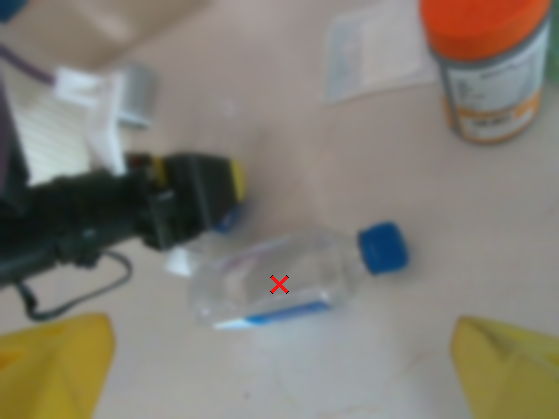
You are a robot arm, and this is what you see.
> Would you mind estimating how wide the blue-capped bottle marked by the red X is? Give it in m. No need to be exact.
roughly 0.05 m
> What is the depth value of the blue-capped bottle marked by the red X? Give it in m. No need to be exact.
roughly 0.23 m
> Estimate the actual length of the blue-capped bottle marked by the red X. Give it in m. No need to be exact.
roughly 0.16 m
